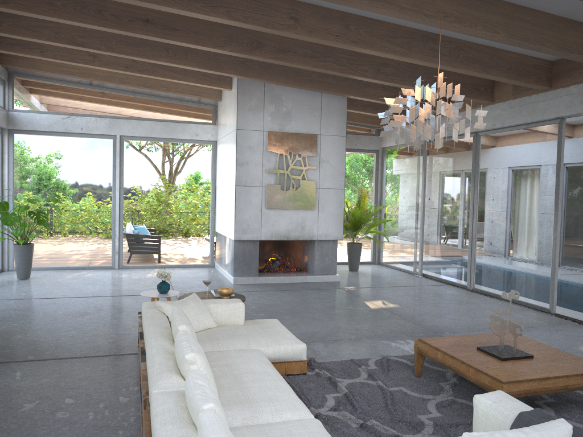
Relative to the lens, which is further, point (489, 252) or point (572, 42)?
point (489, 252)

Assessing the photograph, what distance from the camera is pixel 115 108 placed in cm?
1006

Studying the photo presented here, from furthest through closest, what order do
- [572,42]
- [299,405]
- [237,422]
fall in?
[572,42] > [299,405] > [237,422]

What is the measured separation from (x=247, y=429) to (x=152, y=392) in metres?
0.54

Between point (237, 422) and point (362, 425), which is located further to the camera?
point (362, 425)

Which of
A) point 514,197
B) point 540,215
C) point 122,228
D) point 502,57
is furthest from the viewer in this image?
point 122,228

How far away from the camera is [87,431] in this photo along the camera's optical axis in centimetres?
329

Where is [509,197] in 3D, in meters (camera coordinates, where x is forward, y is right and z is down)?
(7.96, 3.43, -0.34)

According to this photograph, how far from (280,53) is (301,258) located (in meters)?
4.37

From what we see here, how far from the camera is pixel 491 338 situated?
446cm

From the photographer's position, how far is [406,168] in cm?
1077

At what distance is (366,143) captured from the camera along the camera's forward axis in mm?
11689

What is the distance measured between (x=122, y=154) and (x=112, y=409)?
7.31 meters

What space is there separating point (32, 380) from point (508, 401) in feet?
11.8

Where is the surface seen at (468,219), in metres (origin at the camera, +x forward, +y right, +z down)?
(8.90, 3.13, 0.03)

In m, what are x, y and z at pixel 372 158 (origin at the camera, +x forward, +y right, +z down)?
(11.82, 1.90, -1.41)

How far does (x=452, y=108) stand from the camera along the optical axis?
3412mm

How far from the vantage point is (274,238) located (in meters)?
8.96

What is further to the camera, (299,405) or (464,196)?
(464,196)

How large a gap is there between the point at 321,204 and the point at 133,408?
6019 mm

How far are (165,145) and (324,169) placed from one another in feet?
11.4

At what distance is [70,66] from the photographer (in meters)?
9.26

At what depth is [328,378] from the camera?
14.2ft
